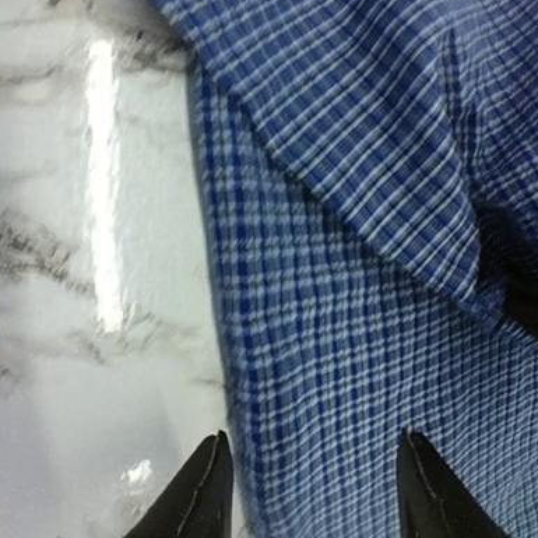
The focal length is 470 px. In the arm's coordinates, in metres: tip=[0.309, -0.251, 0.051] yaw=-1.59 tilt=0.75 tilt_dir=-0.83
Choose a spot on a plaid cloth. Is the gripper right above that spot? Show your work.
Plaid cloth: pixel (431, 111)
Going straight down, the gripper lands at: (241, 408)
Offset right in the image ~ 0.047 m
Offset up in the image ~ 0.084 m
Image right, in the arm's axes = (cos(yaw), sin(yaw)) = (cos(-1.59), sin(-1.59)) = (-0.019, -1.000)
Image up, in the arm's axes = (-sin(yaw), cos(yaw)) = (1.000, -0.019)
Move = offset right * image right + offset up * image up = 0.047 * (-0.019, -1.000) + 0.084 * (1.000, -0.019) = (0.083, -0.049) m
Target = tip + move = (0.309, -0.251) + (0.083, -0.049) = (0.392, -0.300) m
Distance to move = sqrt(0.083**2 + (-0.049)**2) = 0.096 m
Lined up (within 0.02 m)? 0.096 >= 0.02, so no
